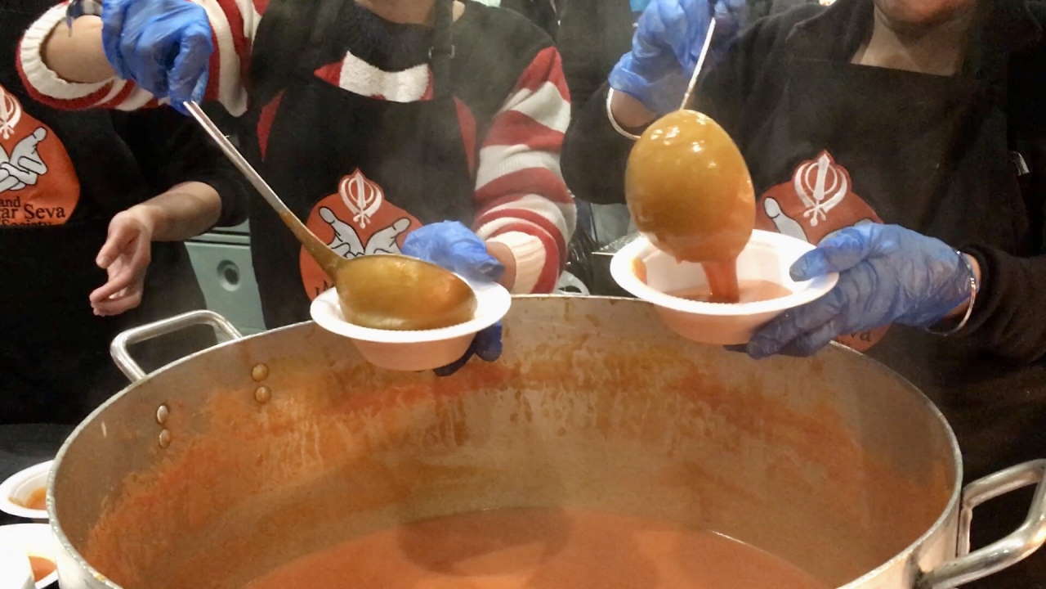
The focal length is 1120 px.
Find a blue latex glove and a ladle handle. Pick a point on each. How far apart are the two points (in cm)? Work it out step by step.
Blue latex glove: pixel (869, 288), depth ≈ 80.3 cm
Ladle handle: pixel (265, 192), depth ≈ 83.8 cm
Offset in the image plane ≈ 44.6 cm
Depth offset = 83.8 − 80.3 = 3.5 cm
Straight-line distance = √(offset in the image plane² + depth offset²) = √(44.6² + 3.5²) = 44.7 cm
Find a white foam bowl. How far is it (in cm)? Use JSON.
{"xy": [691, 276], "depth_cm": 84.9}
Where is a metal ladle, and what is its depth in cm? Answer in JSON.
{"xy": [367, 276], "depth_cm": 84.1}
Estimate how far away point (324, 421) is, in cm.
102.6
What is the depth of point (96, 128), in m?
1.220
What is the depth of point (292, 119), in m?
1.156
